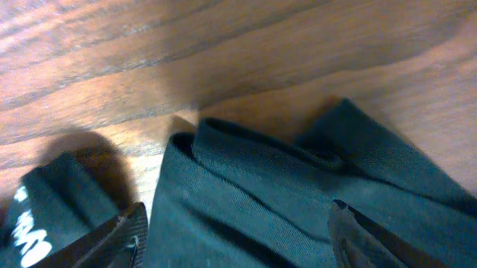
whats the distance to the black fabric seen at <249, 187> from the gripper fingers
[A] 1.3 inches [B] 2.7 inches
A
